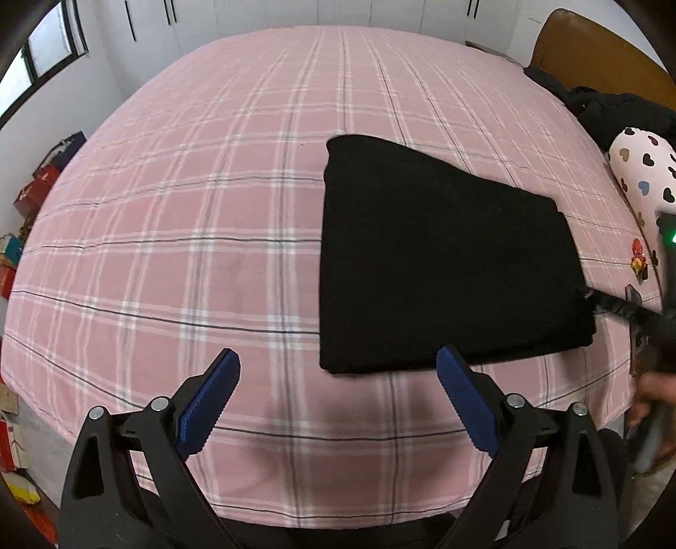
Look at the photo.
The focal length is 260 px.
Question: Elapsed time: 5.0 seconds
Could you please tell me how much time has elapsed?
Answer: The elapsed time is 5.0 seconds.

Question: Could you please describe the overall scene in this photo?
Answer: A wide-angle view looks down on a bed with a plaid cover, with a folded black cloth lying on it and dark gripper fingers with blue pads reaching in from the bottom edge. Pale cabinets stand along the far wall, and a brown headboard and a patterned pillow are at the right. A hand and part of another dark device are visible at the right edge.

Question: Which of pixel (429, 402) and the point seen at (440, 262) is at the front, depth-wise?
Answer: pixel (429, 402)

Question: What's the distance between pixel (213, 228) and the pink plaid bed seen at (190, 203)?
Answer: approximately 2.0 inches

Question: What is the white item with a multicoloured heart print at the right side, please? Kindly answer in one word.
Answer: Pillow

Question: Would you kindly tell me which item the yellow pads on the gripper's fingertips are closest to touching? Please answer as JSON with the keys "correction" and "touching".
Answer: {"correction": "The pads on the gripper's fingertips are blue, not yellow.", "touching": "They do not appear to be gripping anything."}

